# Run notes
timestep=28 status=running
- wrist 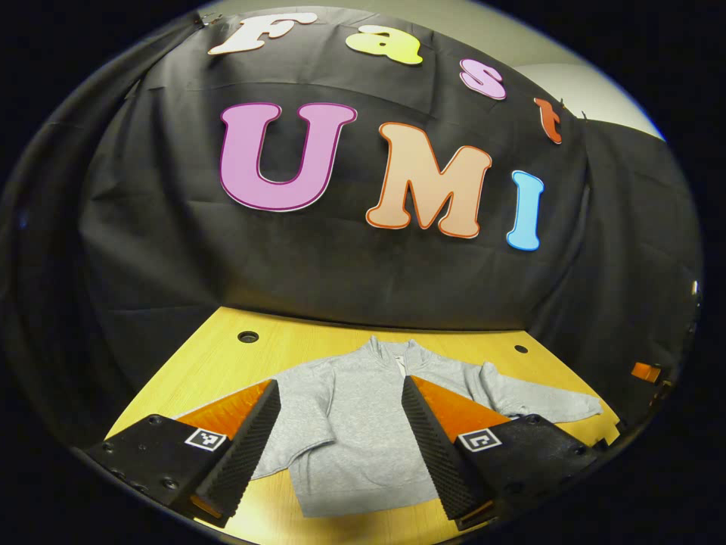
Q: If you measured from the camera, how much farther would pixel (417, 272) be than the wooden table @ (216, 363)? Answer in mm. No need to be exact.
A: 230
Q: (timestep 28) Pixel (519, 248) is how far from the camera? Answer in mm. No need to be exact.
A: 642
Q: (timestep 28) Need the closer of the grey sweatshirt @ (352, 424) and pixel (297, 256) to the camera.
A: grey sweatshirt @ (352, 424)
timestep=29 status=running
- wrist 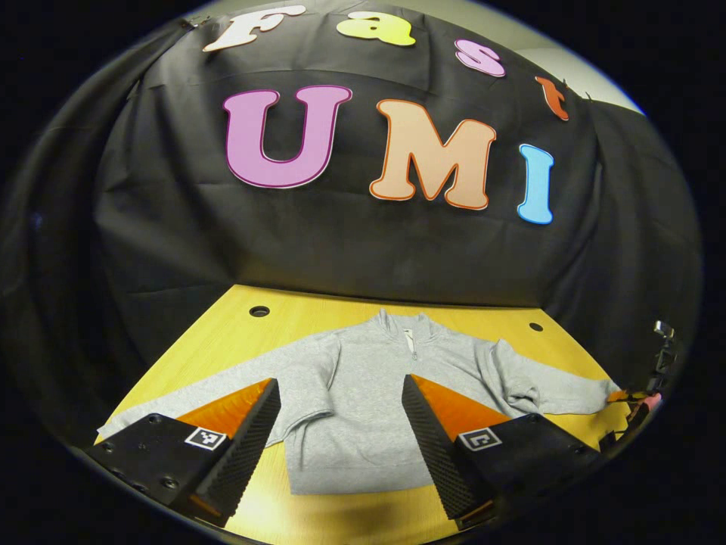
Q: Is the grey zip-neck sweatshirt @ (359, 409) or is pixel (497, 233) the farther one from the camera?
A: pixel (497, 233)
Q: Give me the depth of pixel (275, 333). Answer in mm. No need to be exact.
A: 477
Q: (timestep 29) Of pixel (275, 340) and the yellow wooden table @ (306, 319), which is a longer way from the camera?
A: yellow wooden table @ (306, 319)
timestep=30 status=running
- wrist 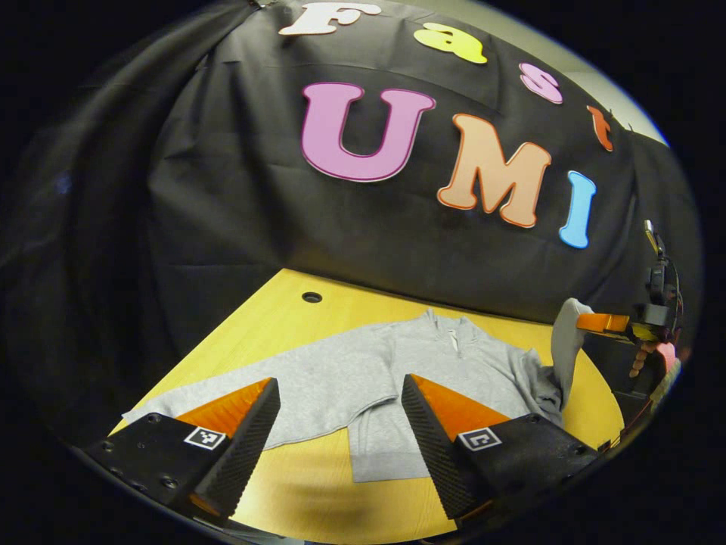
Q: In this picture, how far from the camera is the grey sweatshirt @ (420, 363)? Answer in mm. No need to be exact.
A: 437
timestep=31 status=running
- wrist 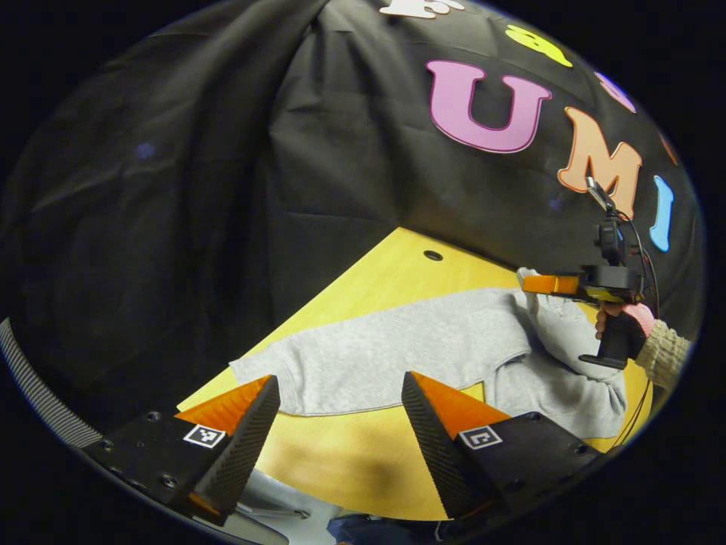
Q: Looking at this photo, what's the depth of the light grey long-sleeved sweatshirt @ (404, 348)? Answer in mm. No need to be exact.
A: 315
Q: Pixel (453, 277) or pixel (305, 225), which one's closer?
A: pixel (453, 277)
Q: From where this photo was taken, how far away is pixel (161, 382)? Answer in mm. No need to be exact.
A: 365
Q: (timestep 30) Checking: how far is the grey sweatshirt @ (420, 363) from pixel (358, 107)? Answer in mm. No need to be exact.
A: 681
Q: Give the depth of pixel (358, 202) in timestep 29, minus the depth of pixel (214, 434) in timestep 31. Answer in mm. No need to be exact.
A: 496
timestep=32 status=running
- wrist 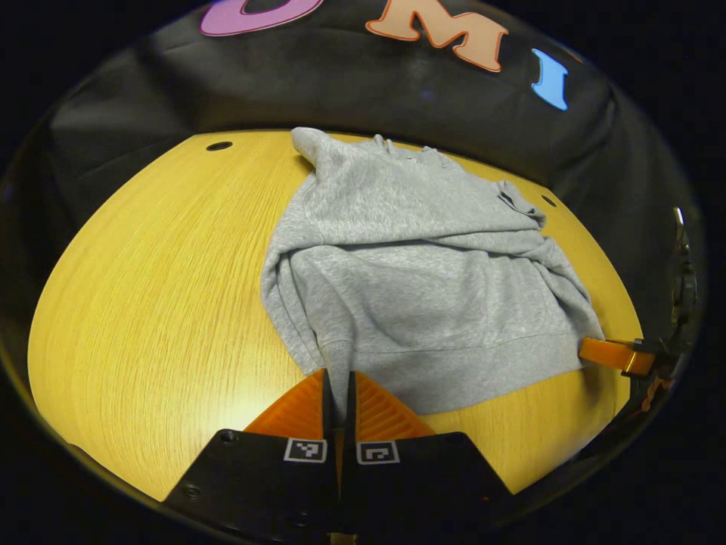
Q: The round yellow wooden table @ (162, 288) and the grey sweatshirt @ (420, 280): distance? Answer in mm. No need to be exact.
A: 216
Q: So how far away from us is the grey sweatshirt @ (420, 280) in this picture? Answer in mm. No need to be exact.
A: 190
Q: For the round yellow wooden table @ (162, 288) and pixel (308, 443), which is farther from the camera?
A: round yellow wooden table @ (162, 288)
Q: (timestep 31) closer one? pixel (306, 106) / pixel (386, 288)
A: pixel (386, 288)
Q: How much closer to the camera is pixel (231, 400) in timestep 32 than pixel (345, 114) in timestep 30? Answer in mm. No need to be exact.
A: 370
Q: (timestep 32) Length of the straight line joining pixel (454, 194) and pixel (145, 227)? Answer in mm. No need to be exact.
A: 388
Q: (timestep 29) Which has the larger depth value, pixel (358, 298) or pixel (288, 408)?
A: pixel (358, 298)
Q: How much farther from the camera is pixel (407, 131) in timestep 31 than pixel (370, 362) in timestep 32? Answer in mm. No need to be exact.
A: 404
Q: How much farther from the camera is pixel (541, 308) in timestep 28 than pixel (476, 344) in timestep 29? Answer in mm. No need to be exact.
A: 257
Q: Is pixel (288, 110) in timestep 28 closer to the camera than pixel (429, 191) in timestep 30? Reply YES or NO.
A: YES
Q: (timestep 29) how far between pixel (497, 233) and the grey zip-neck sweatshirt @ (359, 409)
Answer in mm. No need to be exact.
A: 599
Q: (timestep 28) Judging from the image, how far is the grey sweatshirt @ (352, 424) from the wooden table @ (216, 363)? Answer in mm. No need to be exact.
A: 296
